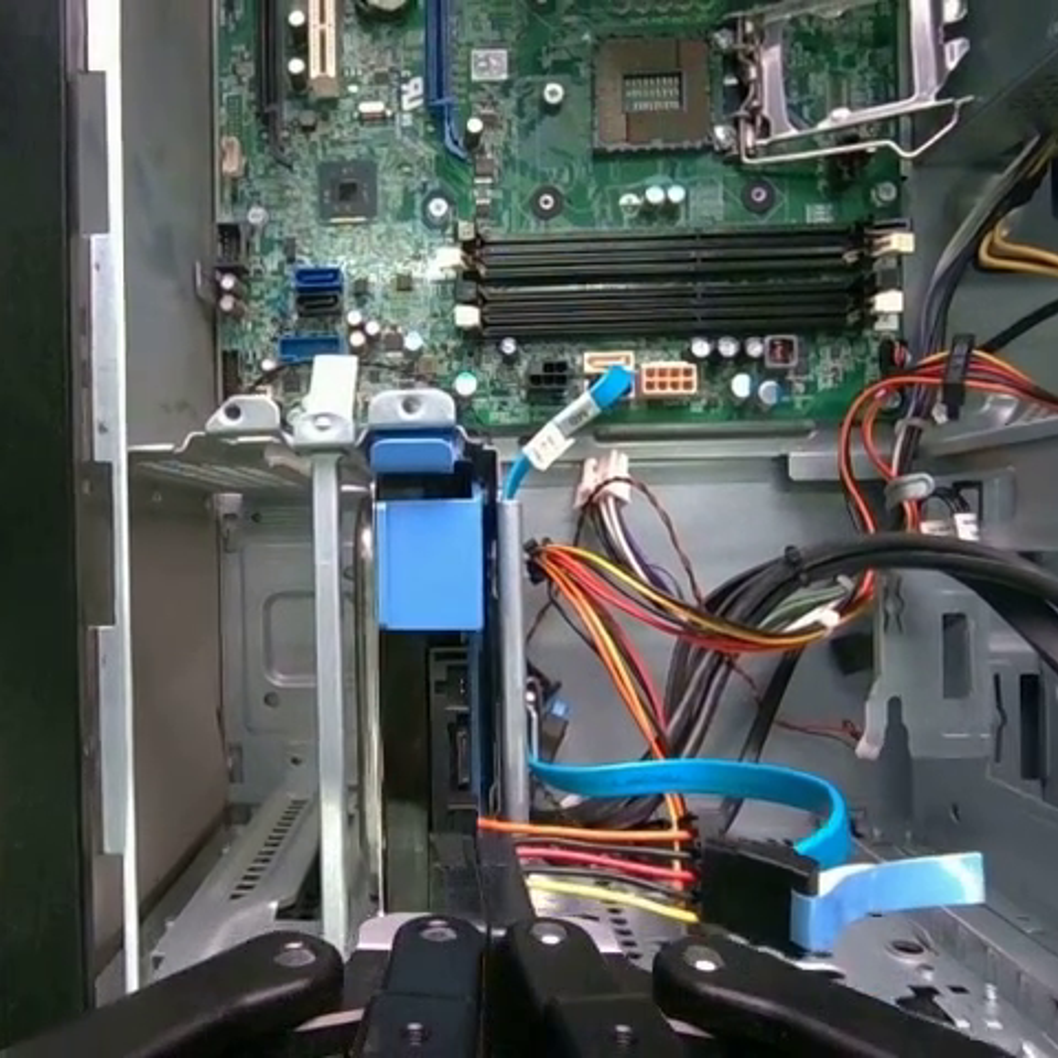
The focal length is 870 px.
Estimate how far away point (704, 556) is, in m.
0.324
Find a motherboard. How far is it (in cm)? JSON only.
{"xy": [497, 199], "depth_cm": 31.6}
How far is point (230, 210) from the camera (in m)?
0.322
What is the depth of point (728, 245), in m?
0.307
